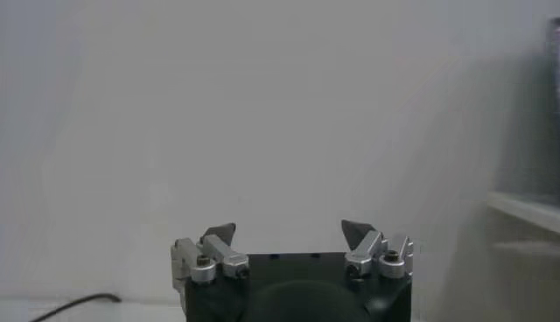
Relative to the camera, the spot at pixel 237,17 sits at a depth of 0.42 metres.
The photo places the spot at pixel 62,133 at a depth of 0.43 metres.
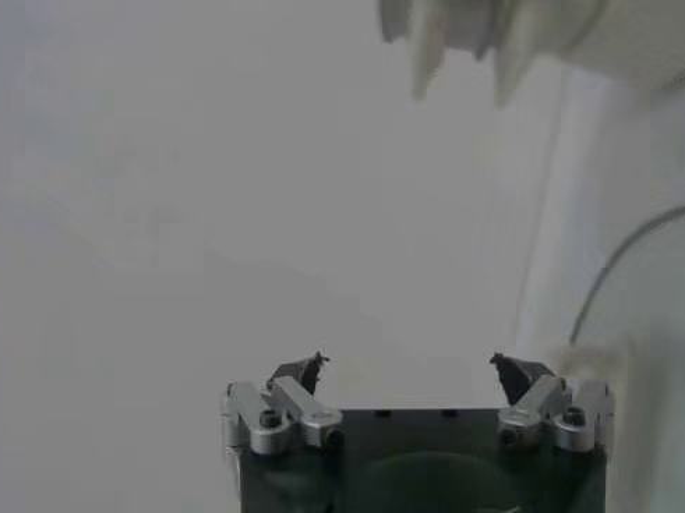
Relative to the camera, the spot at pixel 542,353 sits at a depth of 0.49 metres.
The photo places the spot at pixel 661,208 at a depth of 0.30 metres.
